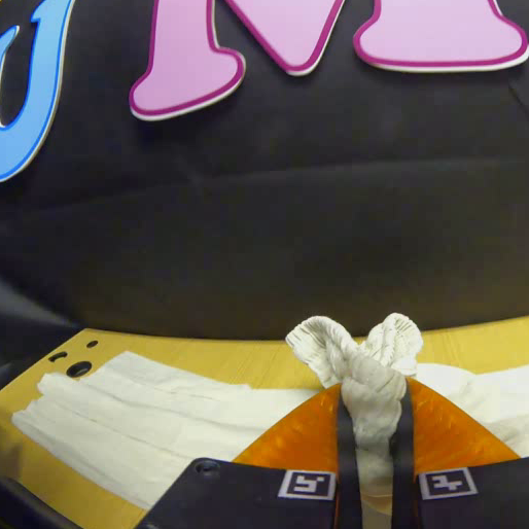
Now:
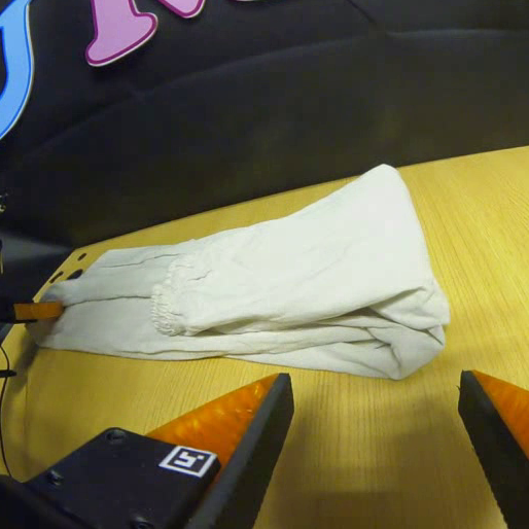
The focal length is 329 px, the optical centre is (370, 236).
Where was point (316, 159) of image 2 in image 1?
[427, 306]
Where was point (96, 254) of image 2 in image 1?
[110, 350]
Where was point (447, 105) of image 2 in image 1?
out of view
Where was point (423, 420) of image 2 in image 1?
out of view
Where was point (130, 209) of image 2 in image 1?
[155, 317]
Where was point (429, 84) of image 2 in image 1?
out of view
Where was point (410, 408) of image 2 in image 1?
out of view
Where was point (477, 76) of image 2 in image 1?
out of view
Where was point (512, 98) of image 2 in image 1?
out of view
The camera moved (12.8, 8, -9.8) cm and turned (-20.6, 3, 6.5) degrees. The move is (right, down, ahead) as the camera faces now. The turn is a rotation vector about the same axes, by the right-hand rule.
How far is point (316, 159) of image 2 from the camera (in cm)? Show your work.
In image 1: (427, 306)
Lens distortion: too large to triangulate
Depth ≈ 47.3 cm
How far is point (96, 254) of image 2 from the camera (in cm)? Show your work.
In image 1: (110, 350)
Lens distortion: too large to triangulate
Depth ≈ 52.8 cm
